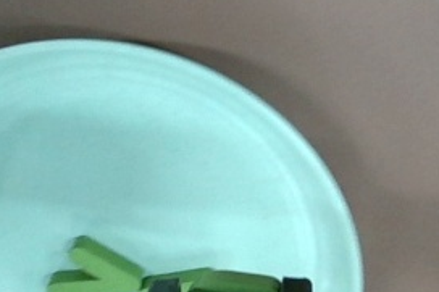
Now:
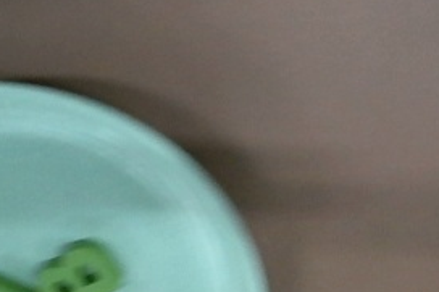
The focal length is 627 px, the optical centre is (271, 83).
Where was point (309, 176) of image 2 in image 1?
[414, 167]
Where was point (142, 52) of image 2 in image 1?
[261, 24]
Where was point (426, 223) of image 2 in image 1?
out of view
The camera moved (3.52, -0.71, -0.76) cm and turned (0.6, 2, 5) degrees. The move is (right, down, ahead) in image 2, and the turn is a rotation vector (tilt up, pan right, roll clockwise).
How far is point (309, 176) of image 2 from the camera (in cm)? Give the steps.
Same point in image 1: (414, 167)
Lens distortion: small
Corrected for the turn = (414, 167) rotated by (-0.6, -2, -5) degrees = (398, 161)
Shift in x = 398 − 309 = 89 px
Pixels from centre = 398 − 271 = 127 px
Depth = (focal length × move right − pixels from centre × move ahead) ÷ shift = (627 × 3.52 − 127 × (-0.76)) ÷ 89 = (2207.04 − (-96.52)) ÷ 89 = 2303.56 ÷ 89 = 25.9 cm
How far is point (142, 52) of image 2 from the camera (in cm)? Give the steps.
Same point in image 1: (261, 24)
Lens distortion: small
Corrected for the turn = (261, 24) rotated by (-0.6, -2, -5) degrees = (234, 33)
Shift in x = 234 − 142 = 92 px
Pixels from centre = 234 − 271 = -37 px
Depth = (focal length × move right − pixels from centre × move ahead) ÷ shift = (627 × 3.52 − (-37) × (-0.76)) ÷ 92 = (2207.04 − 28.12) ÷ 92 = 2178.92 ÷ 92 = 23.7 cm
